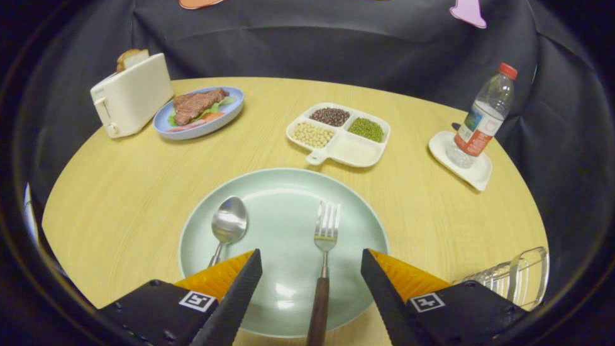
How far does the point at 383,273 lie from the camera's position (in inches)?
4.08

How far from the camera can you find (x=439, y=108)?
1.583 ft

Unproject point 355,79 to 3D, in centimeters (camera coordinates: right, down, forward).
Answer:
(17.0, -38.7, 64.6)

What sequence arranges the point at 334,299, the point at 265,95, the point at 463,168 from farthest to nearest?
the point at 265,95, the point at 463,168, the point at 334,299

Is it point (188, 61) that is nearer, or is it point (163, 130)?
point (163, 130)

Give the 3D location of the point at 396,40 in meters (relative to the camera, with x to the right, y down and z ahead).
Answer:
(0.296, -0.518, 0.494)

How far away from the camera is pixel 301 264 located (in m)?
0.18

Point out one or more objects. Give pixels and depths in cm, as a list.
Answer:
- pale green plate [288,230]: 21.0 cm

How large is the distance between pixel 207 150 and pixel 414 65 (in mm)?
719

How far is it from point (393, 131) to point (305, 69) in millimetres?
464

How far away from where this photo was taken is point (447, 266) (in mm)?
172

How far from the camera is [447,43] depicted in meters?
0.43

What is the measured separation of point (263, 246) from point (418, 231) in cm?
18.3

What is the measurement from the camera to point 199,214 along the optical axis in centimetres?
19.5

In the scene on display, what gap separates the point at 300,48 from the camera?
57.9cm

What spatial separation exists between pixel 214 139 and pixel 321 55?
1.719 ft

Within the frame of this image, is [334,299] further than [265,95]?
No

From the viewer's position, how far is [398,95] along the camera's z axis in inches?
20.43
